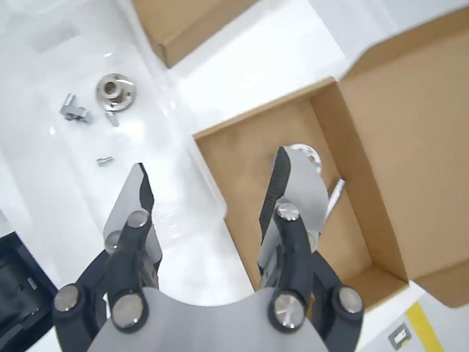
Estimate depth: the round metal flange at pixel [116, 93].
Roughly 311 mm.
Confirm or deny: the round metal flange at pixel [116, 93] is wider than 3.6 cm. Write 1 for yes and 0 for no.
1
